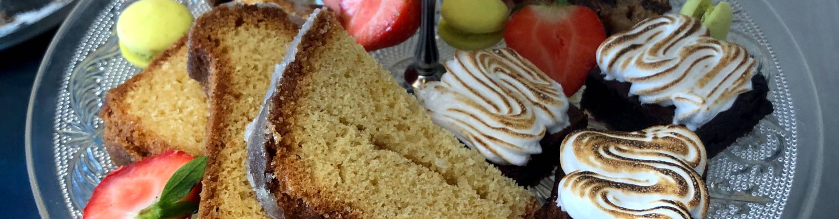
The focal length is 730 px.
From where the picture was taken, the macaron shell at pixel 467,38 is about 0.280 metres away.
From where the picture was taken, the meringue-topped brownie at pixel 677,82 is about 0.224 metres away.
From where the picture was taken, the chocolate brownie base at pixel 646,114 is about 0.232 metres away.
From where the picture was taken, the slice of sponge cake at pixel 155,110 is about 0.233 metres away.
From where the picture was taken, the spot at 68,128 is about 0.246 metres away.
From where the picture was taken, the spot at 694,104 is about 0.220 metres away.
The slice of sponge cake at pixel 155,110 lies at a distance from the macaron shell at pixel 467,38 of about 0.117 metres.
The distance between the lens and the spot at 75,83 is 0.260 metres.
